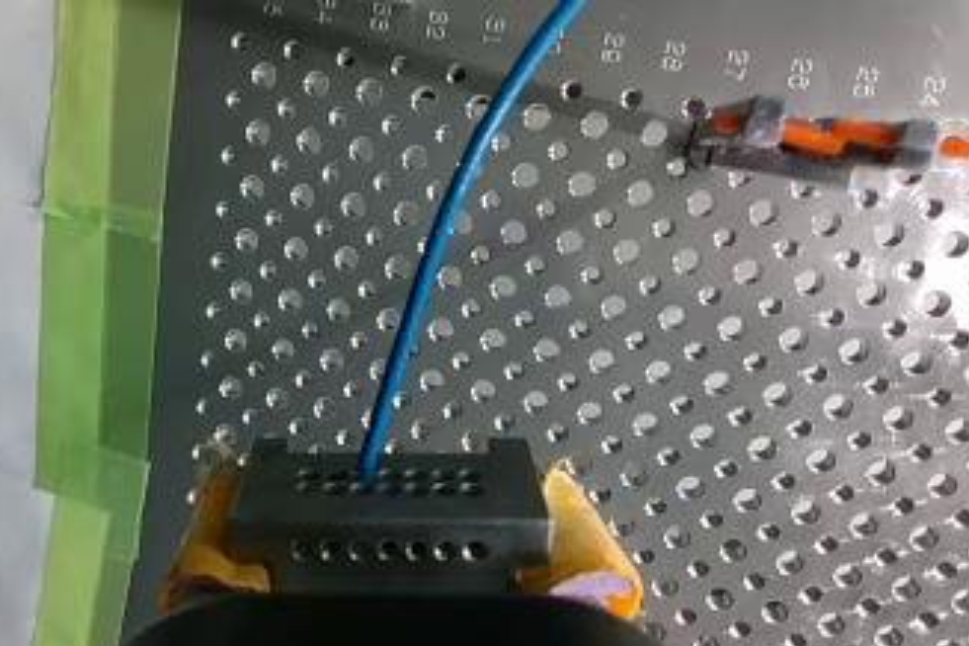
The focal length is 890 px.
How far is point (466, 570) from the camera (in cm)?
12.4
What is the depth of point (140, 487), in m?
0.38
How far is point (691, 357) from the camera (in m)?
0.32
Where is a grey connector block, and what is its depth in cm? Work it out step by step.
Pixel: (389, 493)
Edges: (229, 515), (546, 515)
Size in pixels = 546 - 229 = 317 px
Physical size: about 4.4 cm
Depth = focal length * physical size / size in pixels = 890 * 4.4 / 317 = 12.4 cm
